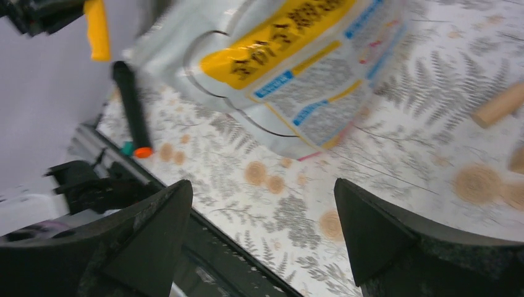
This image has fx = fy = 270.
TCP to the bag near (278,61) along tool axis: 86 mm
